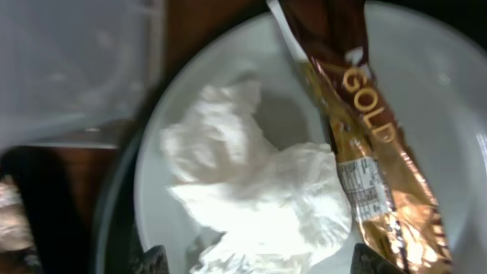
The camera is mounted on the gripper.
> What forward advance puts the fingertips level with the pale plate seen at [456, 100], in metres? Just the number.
0.063
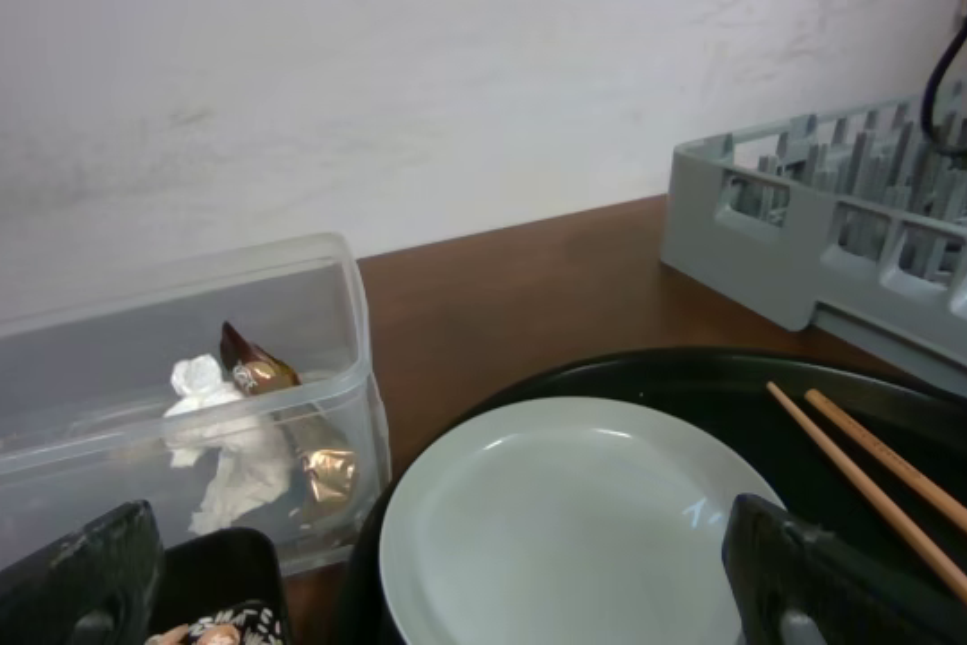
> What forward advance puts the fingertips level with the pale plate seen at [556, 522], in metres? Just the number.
0.151
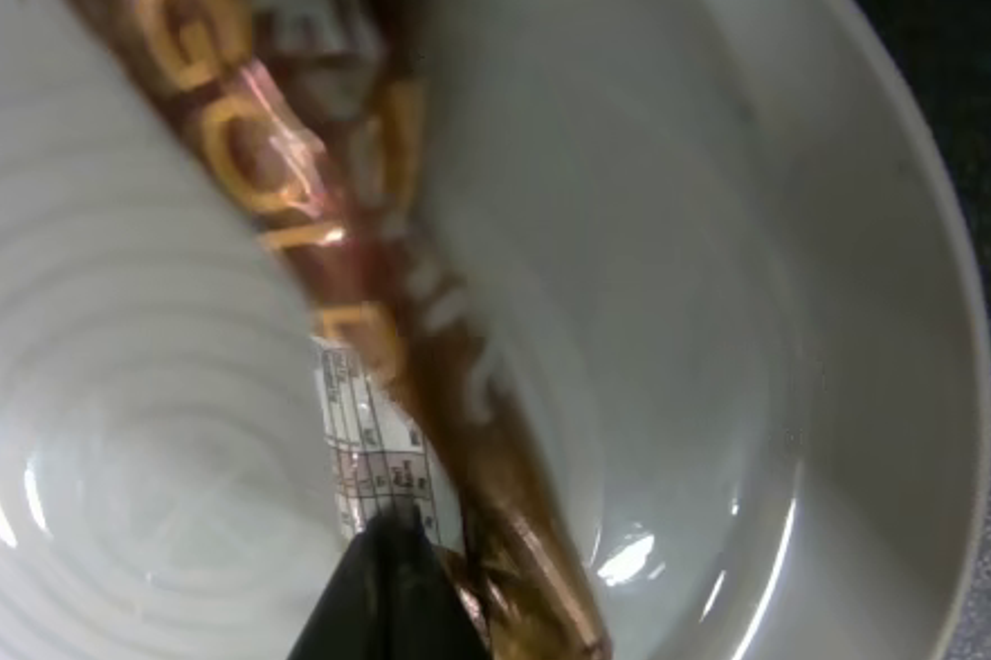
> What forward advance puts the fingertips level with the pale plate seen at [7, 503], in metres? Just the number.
0.016
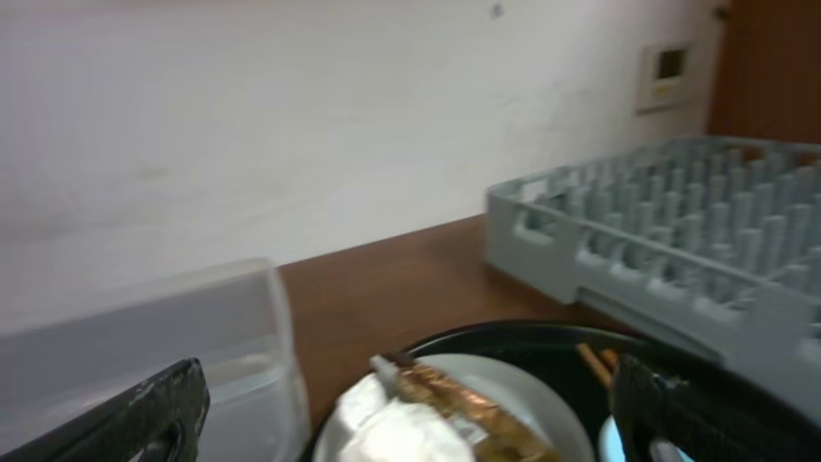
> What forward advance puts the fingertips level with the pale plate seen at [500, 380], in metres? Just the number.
0.189
